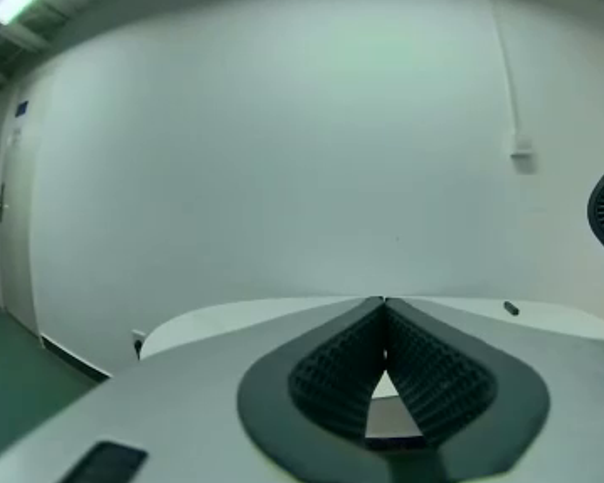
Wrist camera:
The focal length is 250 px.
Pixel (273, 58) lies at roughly 97.6 cm from the camera.
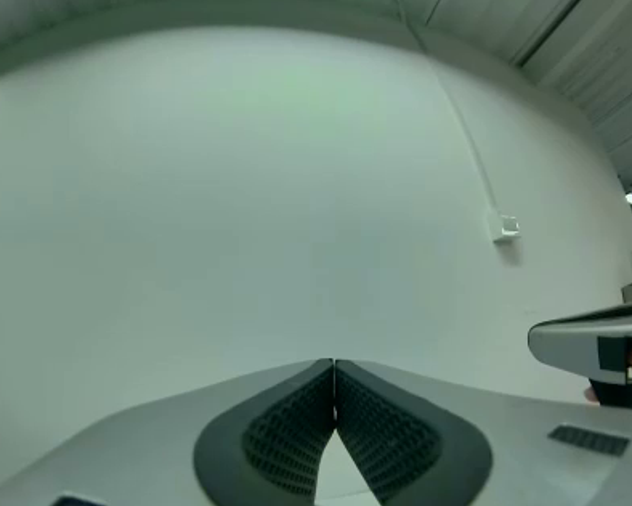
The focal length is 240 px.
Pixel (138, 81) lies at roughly 57.4 cm from the camera.
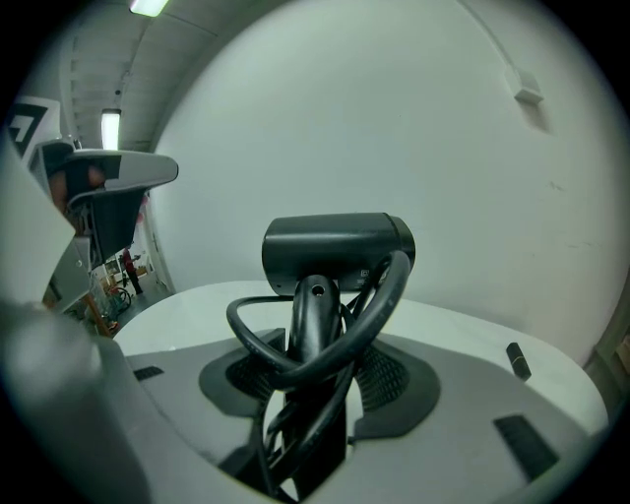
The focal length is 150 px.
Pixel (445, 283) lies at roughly 30.7 cm from the camera.
